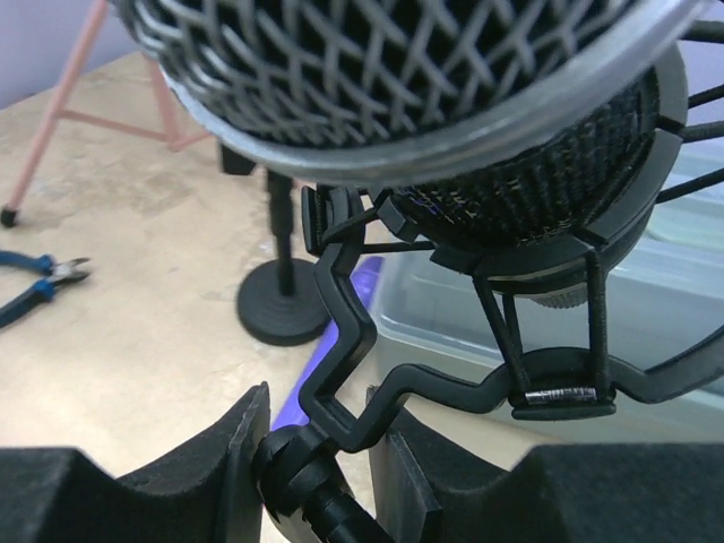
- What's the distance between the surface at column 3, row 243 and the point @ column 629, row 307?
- 63.9 centimeters.
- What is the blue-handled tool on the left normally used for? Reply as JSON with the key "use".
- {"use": "cutting or gripping wire and other small items"}
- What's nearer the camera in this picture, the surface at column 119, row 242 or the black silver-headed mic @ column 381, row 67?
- The black silver-headed mic @ column 381, row 67.
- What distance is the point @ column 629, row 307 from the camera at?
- 31.1 centimeters.
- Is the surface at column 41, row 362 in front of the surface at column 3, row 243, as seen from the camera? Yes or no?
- Yes.
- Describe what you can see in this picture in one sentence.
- A microphone with a metal mesh grille sits in a black shock mount close to the camera, with black gripper fingers at the bottom and a beige surface behind holding blue-handled pliers, a round black stand base, a purple object and a translucent plastic container.
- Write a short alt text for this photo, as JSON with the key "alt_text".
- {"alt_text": "Close-up of a microphone with a mesh grille in a black shock mount, above a beige surface with a pair of pliers and a clear plastic container"}
